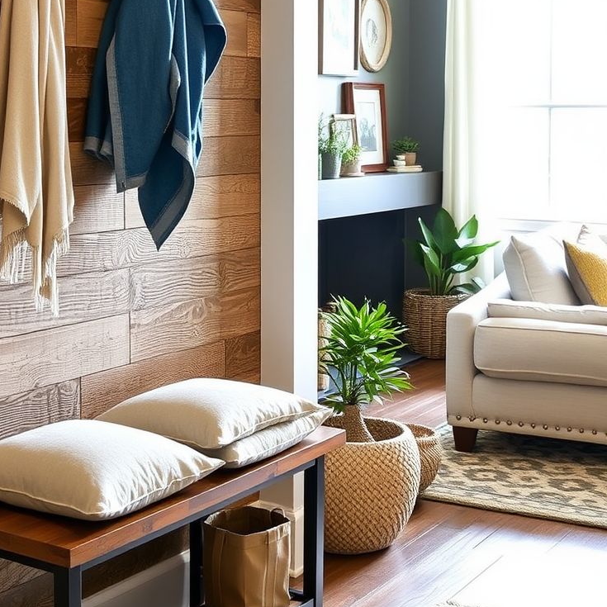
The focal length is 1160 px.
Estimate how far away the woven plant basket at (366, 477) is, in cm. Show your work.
Opposite edges: (372, 417), (372, 553)
Physical span ≈ 38.6 cm
Span in pixels = 553 − 417 = 136 px
Distance = focal length × physical span / span in pixels = 1160 × 38.6 / 136 = 329.2 cm
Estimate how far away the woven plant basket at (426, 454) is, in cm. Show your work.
Opposite edges: (411, 424), (422, 494)
Physical span ≈ 23.0 cm
Span in pixels = √((422 − 411)² + (494 − 424)²) = 71 px
Distance = focal length × physical span / span in pixels = 1160 × 23.0 / 71 = 375.8 cm
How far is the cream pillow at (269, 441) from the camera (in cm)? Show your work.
Opposite edges: (212, 457), (330, 410)
Physical span ≈ 28.0 cm
Span in pixels = √((330 − 212)² + (457 − 410)²) = 127 px
Distance = focal length × physical span / span in pixels = 1160 × 28.0 / 127 = 255.7 cm
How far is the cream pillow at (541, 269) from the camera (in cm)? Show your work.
Opposite edges: (512, 235), (578, 304)
Physical span ≈ 37.4 cm
Span in pixels = √((578 − 512)² + (304 − 235)²) = 95 px
Distance = focal length × physical span / span in pixels = 1160 × 37.4 / 95 = 456.7 cm
